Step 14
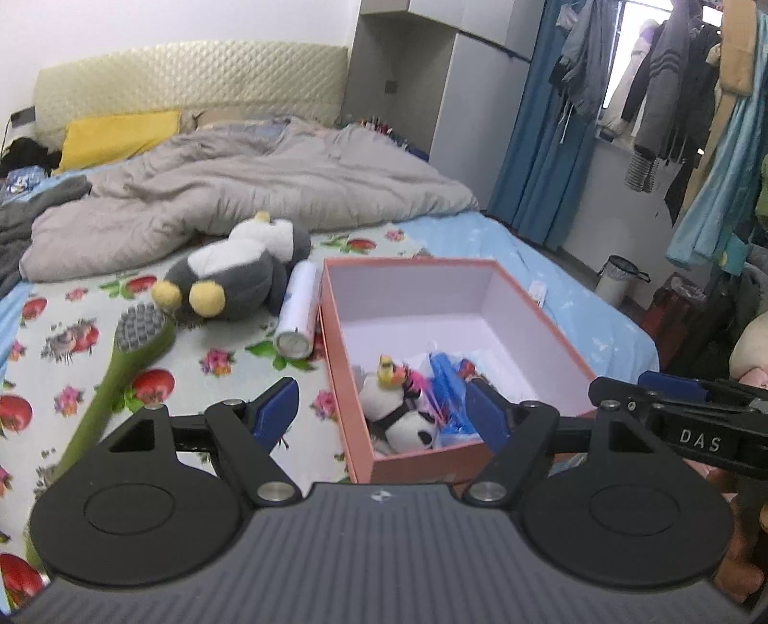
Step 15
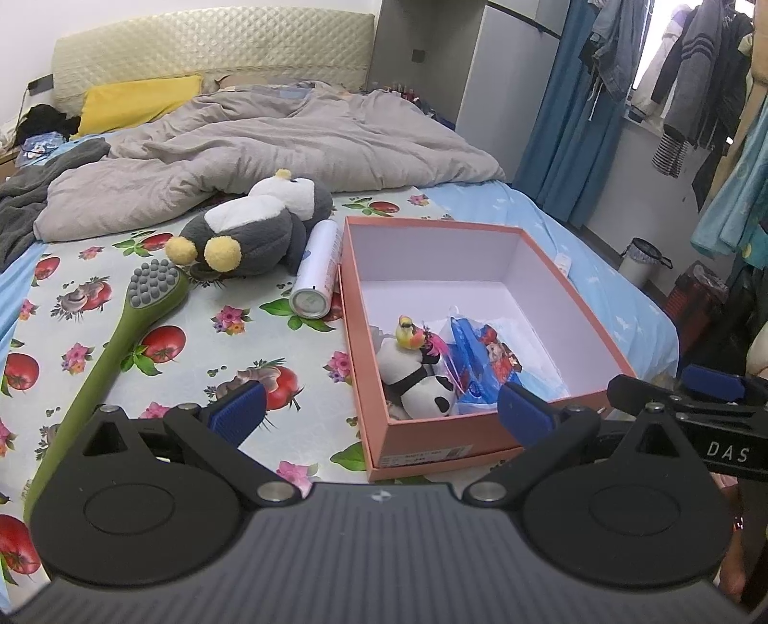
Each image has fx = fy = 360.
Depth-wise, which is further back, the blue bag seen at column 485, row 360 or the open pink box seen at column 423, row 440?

blue bag

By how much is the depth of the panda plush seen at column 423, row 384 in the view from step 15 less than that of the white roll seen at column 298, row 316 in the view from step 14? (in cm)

14.2

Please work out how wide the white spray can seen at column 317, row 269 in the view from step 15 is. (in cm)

5.6

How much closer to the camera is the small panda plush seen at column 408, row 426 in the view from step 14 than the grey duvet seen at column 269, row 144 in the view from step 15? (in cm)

38.3

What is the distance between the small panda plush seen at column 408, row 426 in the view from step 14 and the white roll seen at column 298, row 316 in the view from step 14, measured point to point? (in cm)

23.7

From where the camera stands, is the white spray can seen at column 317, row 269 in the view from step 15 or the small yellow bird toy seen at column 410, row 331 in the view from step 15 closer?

small yellow bird toy

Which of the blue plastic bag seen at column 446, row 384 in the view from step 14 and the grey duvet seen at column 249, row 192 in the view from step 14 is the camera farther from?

grey duvet

